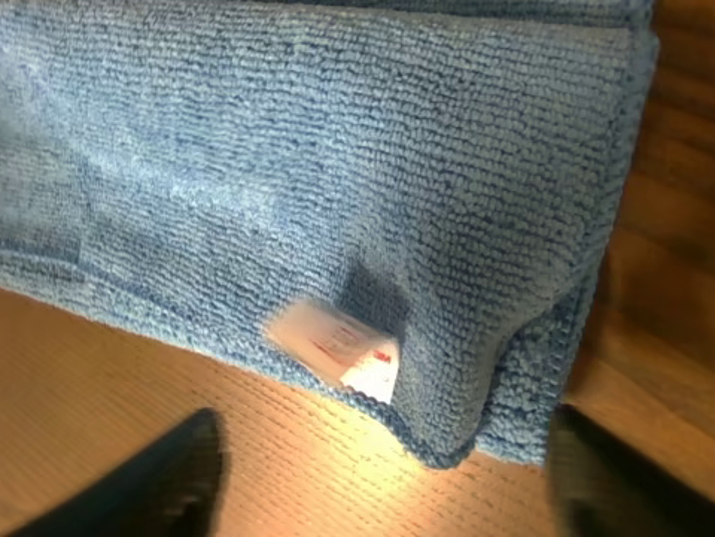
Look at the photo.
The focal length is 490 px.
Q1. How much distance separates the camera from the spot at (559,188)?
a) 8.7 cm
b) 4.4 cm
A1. a

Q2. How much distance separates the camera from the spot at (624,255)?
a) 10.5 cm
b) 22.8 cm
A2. a

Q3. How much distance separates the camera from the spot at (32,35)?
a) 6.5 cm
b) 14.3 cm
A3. b

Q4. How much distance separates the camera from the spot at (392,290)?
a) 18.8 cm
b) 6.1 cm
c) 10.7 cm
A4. c

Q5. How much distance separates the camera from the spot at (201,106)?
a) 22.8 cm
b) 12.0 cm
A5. b

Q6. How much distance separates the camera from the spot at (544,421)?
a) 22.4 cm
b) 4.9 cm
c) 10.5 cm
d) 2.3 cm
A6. c

